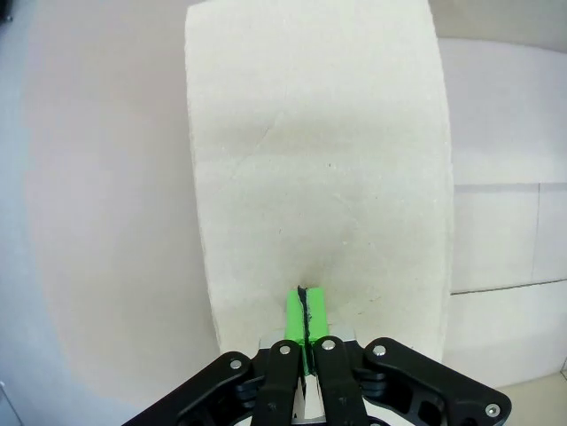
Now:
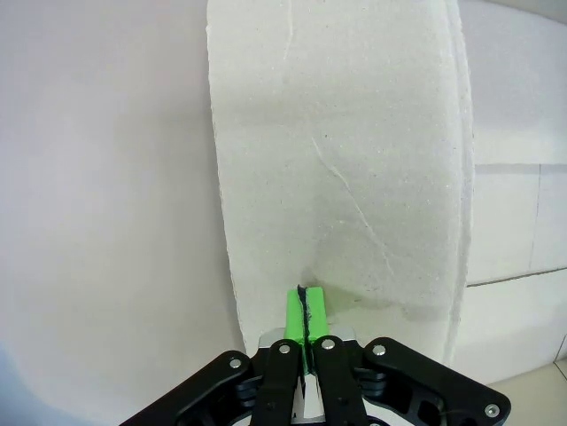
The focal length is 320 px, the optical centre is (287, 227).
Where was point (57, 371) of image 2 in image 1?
[99, 355]
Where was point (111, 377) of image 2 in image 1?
[151, 361]
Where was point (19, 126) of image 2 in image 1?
[86, 137]
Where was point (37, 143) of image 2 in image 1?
[103, 153]
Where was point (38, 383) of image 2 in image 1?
[78, 367]
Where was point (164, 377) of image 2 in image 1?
[200, 362]
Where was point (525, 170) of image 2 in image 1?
[525, 189]
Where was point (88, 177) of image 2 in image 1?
[149, 185]
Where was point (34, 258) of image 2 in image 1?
[92, 251]
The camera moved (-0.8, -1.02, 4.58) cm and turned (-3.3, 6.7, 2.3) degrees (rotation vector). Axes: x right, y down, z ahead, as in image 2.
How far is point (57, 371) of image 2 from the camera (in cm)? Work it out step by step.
In image 1: (99, 355)
Lens distortion: too large to triangulate
Depth by eye ≈ 28.4 cm
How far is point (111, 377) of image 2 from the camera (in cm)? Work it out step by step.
In image 1: (151, 361)
Lens distortion: too large to triangulate
Depth by eye ≈ 27.5 cm
